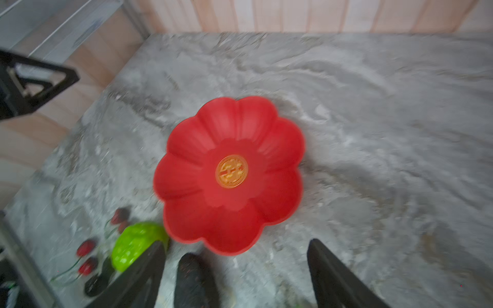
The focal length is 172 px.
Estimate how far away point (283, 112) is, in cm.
34.7
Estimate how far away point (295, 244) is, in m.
0.244
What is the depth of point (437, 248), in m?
0.204
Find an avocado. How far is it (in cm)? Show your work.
Location: (194, 280)
Edge pixels: (176, 280), (215, 280)
Size in pixels = 215 - 176 = 39 px
True size ≈ 5.6 cm
Depth = focal length * true size / size in pixels = 172 * 5.6 / 39 = 24.7 cm
